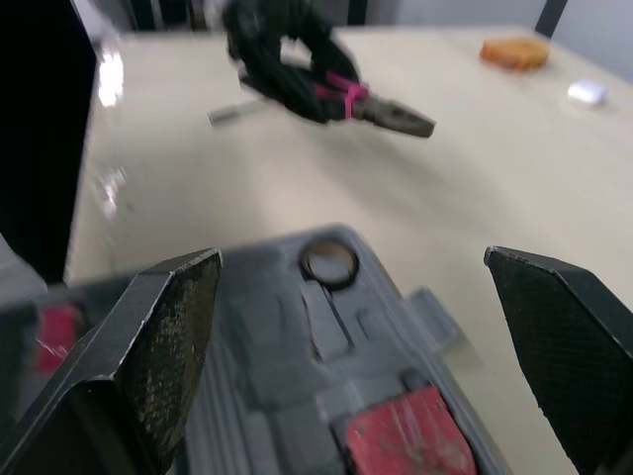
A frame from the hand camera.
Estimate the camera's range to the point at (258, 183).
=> about 35.7 cm
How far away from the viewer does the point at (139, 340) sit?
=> about 6.0 cm
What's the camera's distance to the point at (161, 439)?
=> about 6.5 cm
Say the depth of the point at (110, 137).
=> about 40.3 cm
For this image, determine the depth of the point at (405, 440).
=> about 19.6 cm
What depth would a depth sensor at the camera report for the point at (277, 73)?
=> about 26.0 cm
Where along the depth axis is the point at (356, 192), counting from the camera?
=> about 35.6 cm
